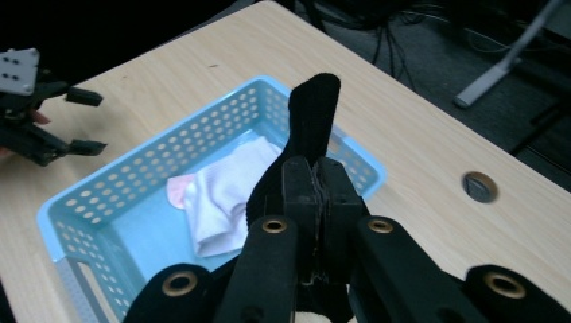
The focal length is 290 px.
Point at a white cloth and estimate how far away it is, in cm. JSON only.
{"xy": [222, 183], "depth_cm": 35.3}
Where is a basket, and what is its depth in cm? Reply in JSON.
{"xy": [113, 226], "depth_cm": 35.6}
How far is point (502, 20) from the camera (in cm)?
160.5
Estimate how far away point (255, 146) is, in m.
0.388
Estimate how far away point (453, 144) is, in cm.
43.5
